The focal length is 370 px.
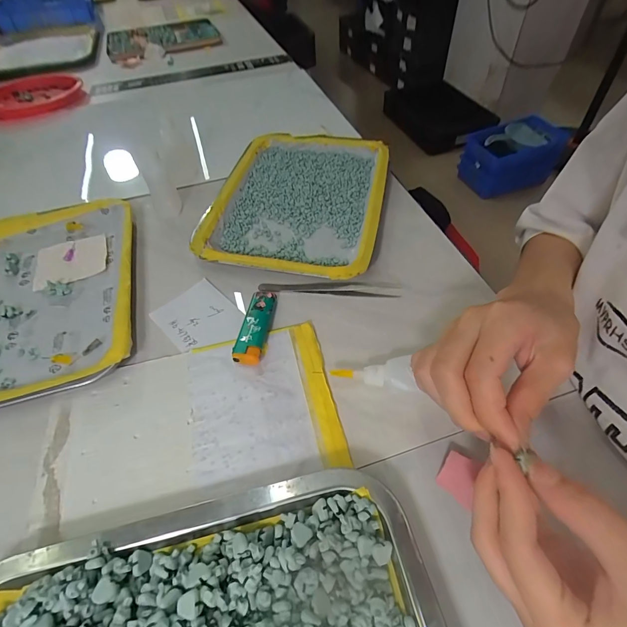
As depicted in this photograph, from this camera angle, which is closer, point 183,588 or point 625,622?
point 625,622

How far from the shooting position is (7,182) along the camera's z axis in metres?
0.72

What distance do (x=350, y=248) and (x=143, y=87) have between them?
25.22 inches

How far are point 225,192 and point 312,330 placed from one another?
21.6 cm

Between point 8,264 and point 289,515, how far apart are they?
397 mm

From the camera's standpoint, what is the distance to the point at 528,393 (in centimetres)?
19.7

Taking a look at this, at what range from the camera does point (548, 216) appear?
1.098 ft

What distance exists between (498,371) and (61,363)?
33.7cm

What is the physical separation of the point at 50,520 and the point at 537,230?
457 millimetres

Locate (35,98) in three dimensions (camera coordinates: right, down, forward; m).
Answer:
(-0.545, -0.421, 0.724)

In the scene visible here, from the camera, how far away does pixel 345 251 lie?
391 mm

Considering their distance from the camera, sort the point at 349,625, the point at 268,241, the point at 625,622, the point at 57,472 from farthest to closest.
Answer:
the point at 268,241 → the point at 57,472 → the point at 349,625 → the point at 625,622

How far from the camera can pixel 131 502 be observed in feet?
0.81

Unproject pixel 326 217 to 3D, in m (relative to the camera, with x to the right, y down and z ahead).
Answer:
(0.015, -0.111, 0.427)

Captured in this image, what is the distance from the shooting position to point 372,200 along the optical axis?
16.53 inches

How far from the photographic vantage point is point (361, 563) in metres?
0.20

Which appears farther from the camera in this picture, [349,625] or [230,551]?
[230,551]

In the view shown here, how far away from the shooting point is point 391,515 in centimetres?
22.1

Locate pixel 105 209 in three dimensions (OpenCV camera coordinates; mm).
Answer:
(-246, -124, 439)

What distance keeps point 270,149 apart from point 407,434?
0.42 metres

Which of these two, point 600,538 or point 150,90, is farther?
point 150,90

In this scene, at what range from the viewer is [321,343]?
322 millimetres

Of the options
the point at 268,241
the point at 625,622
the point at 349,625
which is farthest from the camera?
the point at 268,241
